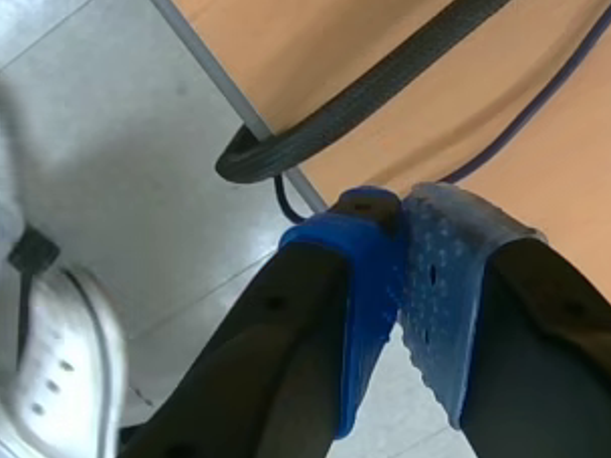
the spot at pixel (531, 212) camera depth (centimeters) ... 38.7
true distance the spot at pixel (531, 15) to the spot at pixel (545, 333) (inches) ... 11.4
